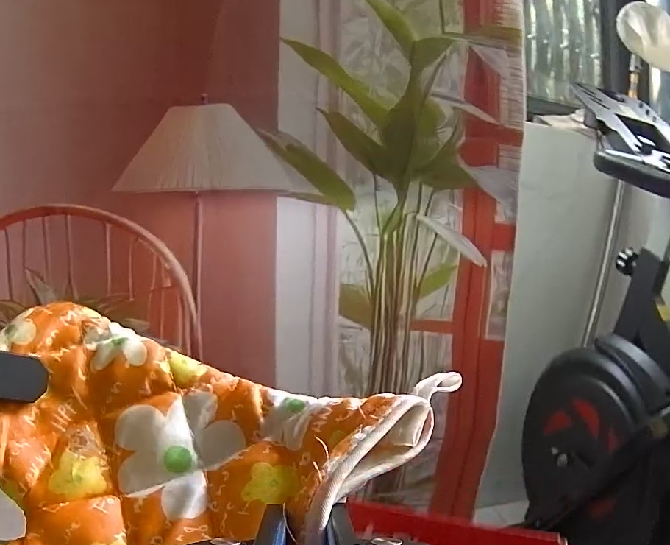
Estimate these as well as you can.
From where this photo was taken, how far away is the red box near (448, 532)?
That's 12.7 inches.

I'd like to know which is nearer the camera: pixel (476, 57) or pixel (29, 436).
It's pixel (29, 436).

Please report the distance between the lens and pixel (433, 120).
31.4 inches or so.

